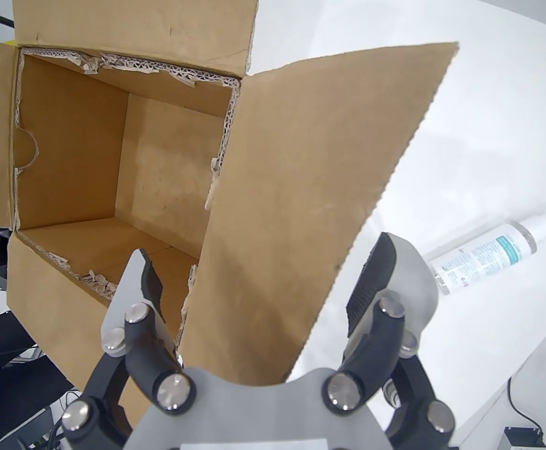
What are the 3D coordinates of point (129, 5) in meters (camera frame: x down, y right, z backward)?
(-0.160, -0.105, -0.150)

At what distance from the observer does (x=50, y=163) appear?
0.983 ft

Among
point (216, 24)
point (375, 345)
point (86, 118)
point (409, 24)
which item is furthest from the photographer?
point (86, 118)

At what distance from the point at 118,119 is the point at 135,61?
0.247 meters

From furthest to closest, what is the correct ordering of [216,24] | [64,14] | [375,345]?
1. [64,14]
2. [216,24]
3. [375,345]

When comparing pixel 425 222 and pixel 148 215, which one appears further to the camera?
pixel 148 215

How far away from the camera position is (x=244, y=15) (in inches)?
5.11

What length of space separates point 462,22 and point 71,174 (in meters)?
0.539

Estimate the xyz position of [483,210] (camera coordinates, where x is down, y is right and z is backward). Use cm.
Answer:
(-1.5, 22.9, -24.3)

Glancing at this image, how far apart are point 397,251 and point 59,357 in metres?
0.377

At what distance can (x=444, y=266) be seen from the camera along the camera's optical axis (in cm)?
23.5

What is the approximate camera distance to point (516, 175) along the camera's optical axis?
0.226 m

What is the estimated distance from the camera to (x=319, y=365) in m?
0.338

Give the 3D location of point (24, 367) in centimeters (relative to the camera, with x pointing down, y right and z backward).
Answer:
(44.1, -76.4, -63.0)

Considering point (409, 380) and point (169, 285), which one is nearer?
point (409, 380)

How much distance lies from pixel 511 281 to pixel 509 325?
0.055 m

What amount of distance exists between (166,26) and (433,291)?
21.7cm

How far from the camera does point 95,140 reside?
0.344 metres

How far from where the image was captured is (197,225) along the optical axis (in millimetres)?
362

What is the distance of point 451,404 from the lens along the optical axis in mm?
284

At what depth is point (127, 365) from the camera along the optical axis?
0.065m

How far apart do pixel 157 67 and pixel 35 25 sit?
0.170 meters

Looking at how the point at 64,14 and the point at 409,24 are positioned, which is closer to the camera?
the point at 64,14
